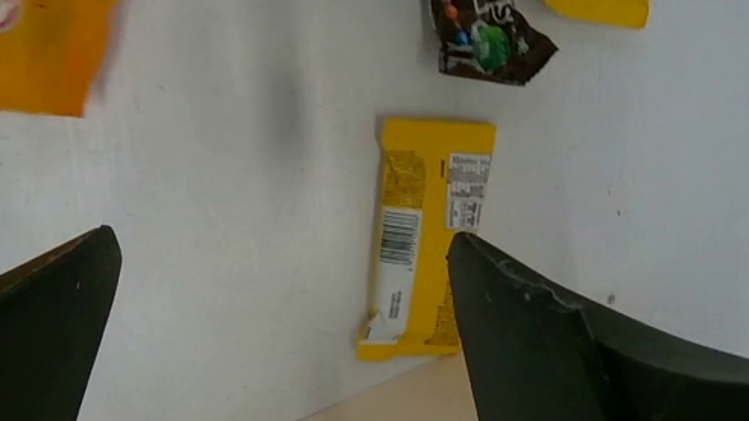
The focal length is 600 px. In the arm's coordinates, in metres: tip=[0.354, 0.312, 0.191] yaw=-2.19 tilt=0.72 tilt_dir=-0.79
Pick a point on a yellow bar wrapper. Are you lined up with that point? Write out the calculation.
Yellow bar wrapper: pixel (436, 160)
Going straight down, the gripper lands at: (247, 146)
Offset right in the image ≈ 0.103 m
Offset up in the image ≈ -0.007 m
Image right, in the arm's axes = (cos(yaw), sin(yaw)) = (cos(-2.19), sin(-2.19)) = (-0.580, -0.814)
Image up, in the arm's axes = (-sin(yaw), cos(yaw)) = (0.814, -0.580)
Move = offset right × image right + offset up × image up = 0.103 × (-0.580, -0.814) + (-0.007) × (0.814, -0.580) = (-0.065, -0.080) m
Goal = tip + move = (0.354, 0.312) + (-0.065, -0.080) = (0.289, 0.232) m
Distance to move = √((-0.065)² + (-0.080)²) = 0.103 m
Lined up (within 0.02 m)? 0.103 ≥ 0.02, so no
